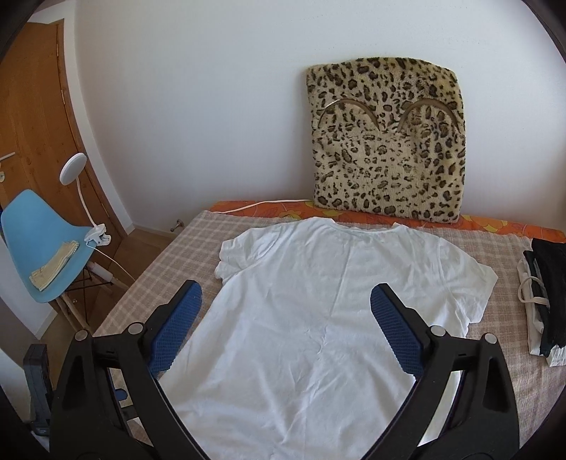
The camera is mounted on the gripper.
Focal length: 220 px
quick q: pixel (236,403) under 10 cm from the cam? Answer yes or no.
no
Ranking pixel (264,377) and pixel (248,347) by distance from the camera, which comes out farther?
pixel (248,347)
Please tell me the depth of pixel (318,142) as seen from the camera. Use centimetres.
approx. 49 cm
the depth at pixel (268,61) (centimetres)?
approx. 47 cm
